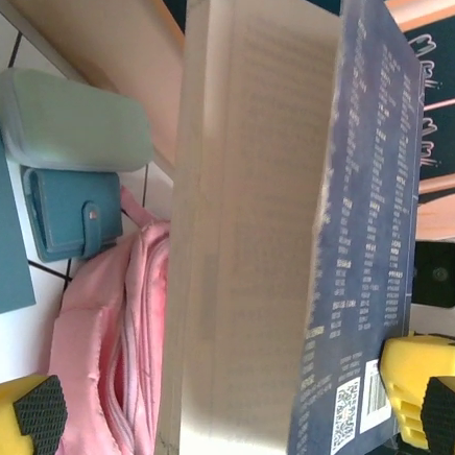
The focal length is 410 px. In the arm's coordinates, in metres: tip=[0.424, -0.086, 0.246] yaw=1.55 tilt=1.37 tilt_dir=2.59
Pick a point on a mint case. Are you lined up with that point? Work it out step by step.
Mint case: at (72, 123)
Spot straight below the gripper: left of the picture
Offset right in the picture ≈ 0.077 m
Offset up in the picture ≈ 0.245 m
Picture right, in the arm's axes = (cos(yaw), sin(yaw)) = (cos(1.55), sin(1.55)) = (0.021, 1.000)
Picture up, in the arm's axes = (-sin(yaw), cos(yaw)) = (-1.000, 0.021)
Move = offset right × picture right + offset up × picture up = 0.077 × (0.021, 1.000) + 0.245 × (-1.000, 0.021) = (-0.243, 0.082) m
Target = tip + move = (0.424, -0.086) + (-0.243, 0.082) = (0.181, -0.004) m
Distance to move = √((-0.243)² + 0.082²) = 0.256 m
Lined up (within 0.02 m)? 0.256 ≥ 0.02, so no
